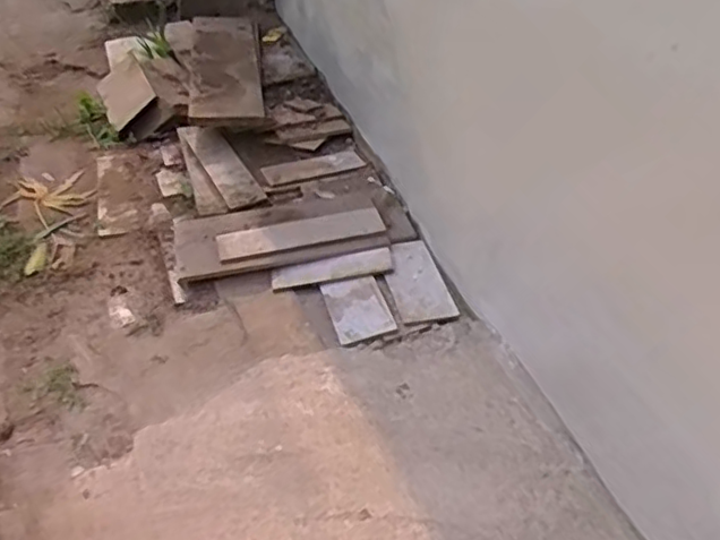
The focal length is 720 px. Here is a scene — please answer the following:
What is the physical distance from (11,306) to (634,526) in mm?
966

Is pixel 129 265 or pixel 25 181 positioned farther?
pixel 25 181

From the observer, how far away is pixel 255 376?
1022 millimetres

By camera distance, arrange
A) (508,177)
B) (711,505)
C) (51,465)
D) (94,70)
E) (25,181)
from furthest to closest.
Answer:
1. (94,70)
2. (25,181)
3. (508,177)
4. (51,465)
5. (711,505)

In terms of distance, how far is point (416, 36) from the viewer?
121.4cm

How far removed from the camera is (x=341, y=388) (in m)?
0.985

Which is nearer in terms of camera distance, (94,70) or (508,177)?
(508,177)

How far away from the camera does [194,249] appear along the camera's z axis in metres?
1.222

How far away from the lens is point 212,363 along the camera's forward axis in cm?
105.6

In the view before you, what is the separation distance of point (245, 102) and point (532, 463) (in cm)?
93.1

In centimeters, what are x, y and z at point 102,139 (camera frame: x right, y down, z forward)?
(-60.7, -30.7, 165.0)

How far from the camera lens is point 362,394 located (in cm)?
97.5

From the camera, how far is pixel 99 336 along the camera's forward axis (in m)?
1.115

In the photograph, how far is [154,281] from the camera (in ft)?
3.969

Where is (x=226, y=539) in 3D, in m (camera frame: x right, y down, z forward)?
(-0.149, 0.301, 0.814)

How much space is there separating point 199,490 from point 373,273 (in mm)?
458

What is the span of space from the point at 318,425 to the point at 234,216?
0.500 m

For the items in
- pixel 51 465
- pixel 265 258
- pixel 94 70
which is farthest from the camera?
pixel 94 70

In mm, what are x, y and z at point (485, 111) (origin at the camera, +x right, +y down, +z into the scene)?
(182, -232, 1062)

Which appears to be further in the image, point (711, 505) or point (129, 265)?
point (129, 265)

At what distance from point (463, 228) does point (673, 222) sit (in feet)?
1.390

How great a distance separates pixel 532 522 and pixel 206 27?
1507 mm

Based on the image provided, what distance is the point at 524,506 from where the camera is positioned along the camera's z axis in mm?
858
